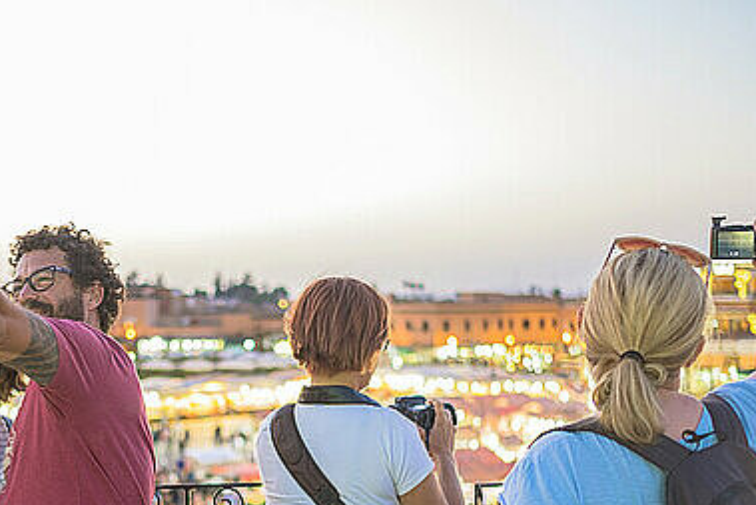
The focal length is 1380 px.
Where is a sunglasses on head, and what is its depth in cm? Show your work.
Pixel: (657, 244)
Opposite edges: (611, 244), (709, 260)
Apparent size = √((709 − 611)² + (260 − 244)²) = 99 px
Real size ≈ 14.7 cm
Depth = focal length × real size / apparent size = 1380 × 14.7 / 99 = 204.9 cm
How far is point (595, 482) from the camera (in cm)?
175.8
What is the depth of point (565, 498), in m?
1.750
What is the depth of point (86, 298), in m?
2.296
